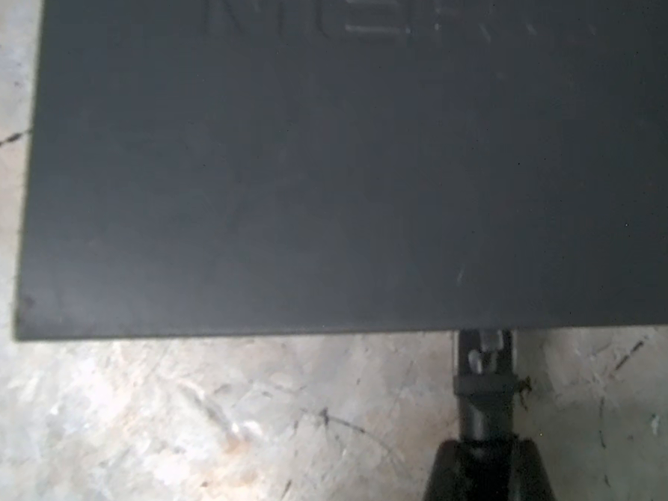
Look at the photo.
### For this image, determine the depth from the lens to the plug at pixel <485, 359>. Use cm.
8.8

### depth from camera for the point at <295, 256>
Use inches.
3.5

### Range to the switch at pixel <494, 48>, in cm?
8.3

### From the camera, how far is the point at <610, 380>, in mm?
96

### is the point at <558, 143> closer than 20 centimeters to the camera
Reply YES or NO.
YES

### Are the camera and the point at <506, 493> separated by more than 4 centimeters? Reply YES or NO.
YES

